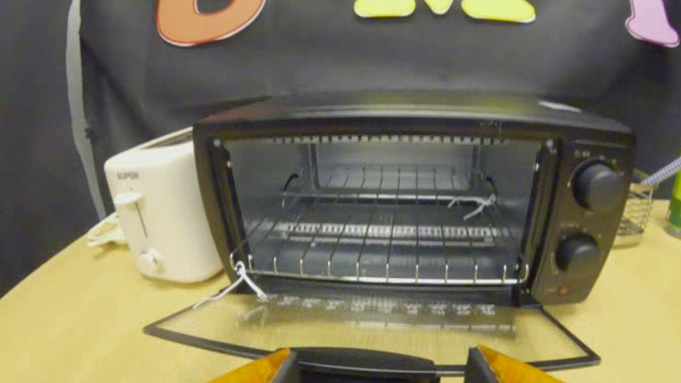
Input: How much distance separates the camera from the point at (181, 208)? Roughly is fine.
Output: Around 29cm
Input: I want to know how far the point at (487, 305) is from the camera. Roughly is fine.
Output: Around 27cm
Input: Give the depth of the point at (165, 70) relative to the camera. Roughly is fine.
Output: Around 63cm
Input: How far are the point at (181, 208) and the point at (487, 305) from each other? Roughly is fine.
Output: Around 29cm
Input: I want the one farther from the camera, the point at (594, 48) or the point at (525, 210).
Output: The point at (594, 48)
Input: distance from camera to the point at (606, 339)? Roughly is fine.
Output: Around 20cm
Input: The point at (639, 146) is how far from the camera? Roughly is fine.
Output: Around 52cm
